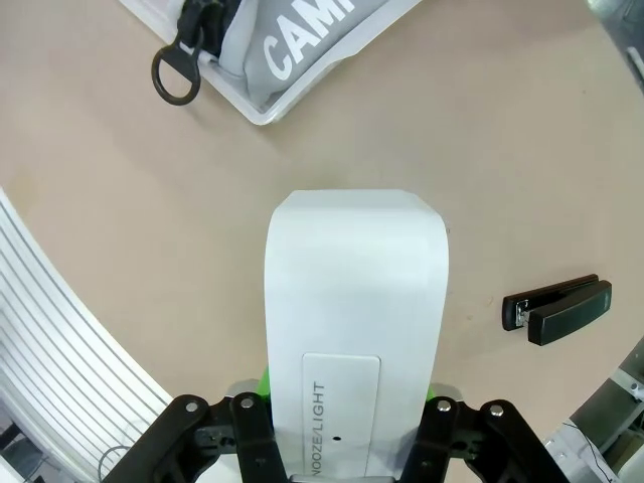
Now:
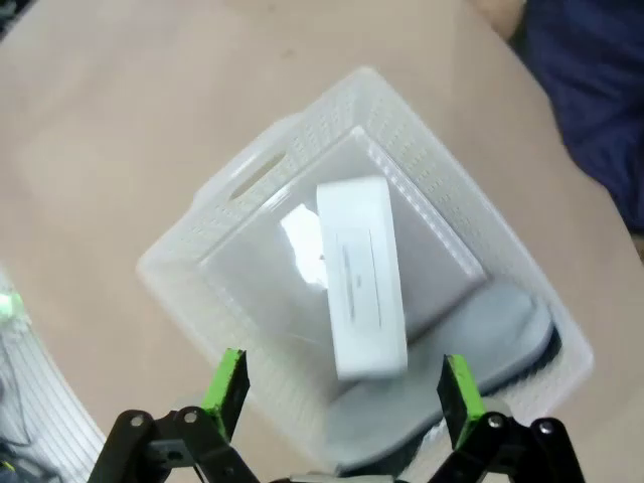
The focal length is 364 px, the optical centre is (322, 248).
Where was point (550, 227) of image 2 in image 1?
out of view
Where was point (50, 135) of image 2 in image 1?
out of view
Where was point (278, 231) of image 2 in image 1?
out of view
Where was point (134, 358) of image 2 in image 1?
[38, 72]
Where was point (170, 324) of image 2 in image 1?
[72, 26]
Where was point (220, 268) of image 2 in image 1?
out of view
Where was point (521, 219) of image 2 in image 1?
out of view
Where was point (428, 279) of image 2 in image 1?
out of view
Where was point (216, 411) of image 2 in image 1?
on the gripper
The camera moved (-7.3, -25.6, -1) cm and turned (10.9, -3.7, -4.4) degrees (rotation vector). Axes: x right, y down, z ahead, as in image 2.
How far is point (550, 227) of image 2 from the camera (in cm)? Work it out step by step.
Match in image 1: out of view, so can't triangulate
Estimated depth: about 29.6 cm
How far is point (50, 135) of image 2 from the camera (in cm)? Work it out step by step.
Match in image 1: out of view, so can't triangulate
Estimated depth: about 32.2 cm
